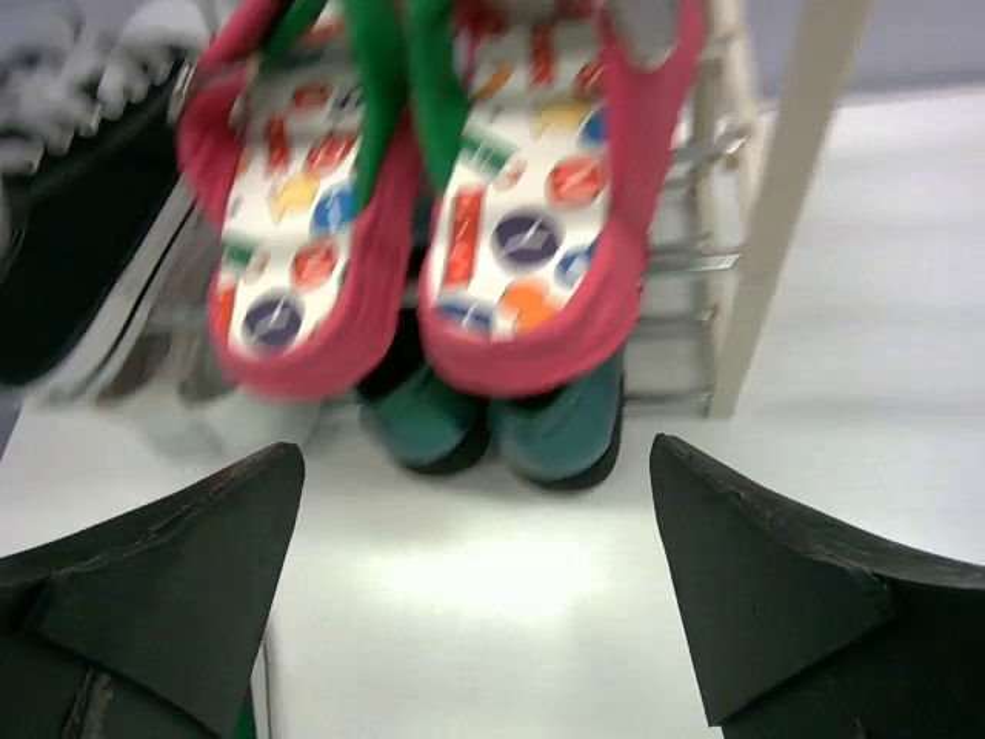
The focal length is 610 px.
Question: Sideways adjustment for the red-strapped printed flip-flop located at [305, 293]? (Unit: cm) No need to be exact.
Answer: 7 centimetres left.

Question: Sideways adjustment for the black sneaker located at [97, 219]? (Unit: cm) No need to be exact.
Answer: 18 centimetres left.

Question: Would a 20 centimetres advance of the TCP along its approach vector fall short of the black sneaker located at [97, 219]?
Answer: No.

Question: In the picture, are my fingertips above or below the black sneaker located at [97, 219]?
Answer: Below.

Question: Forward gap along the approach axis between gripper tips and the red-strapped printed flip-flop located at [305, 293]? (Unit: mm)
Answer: 94 millimetres.

